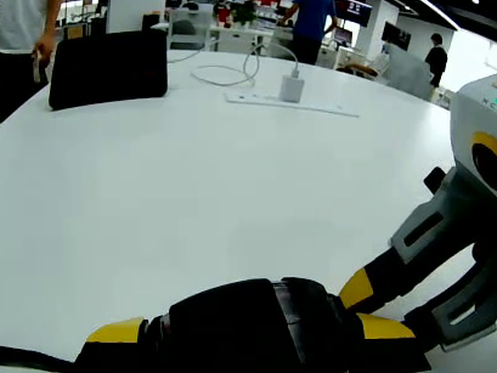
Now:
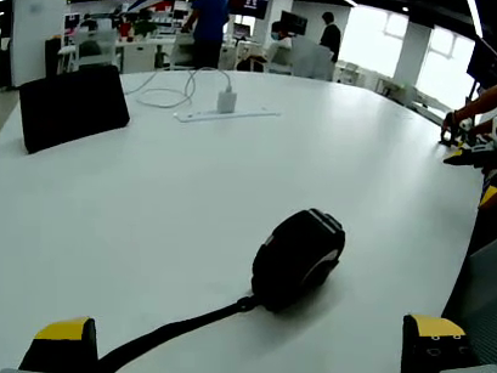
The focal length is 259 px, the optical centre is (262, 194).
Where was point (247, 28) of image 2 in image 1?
[349, 34]
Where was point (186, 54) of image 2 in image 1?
[286, 49]
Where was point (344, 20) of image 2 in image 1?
[448, 43]
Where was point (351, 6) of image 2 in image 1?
[455, 29]
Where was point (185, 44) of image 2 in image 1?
[284, 39]
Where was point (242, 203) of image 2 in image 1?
[245, 214]
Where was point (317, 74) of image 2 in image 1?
[415, 93]
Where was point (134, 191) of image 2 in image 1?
[121, 166]
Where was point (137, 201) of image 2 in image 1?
[117, 178]
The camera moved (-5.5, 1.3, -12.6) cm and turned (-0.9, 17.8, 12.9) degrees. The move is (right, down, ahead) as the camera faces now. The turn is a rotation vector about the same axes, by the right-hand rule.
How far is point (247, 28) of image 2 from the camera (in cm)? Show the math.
Match in image 1: (349, 34)
Lens distortion: too large to triangulate
Estimated depth ≈ 344.4 cm
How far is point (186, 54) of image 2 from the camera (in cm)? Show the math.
Match in image 1: (286, 49)
Lens distortion: too large to triangulate
Estimated depth ≈ 285.3 cm
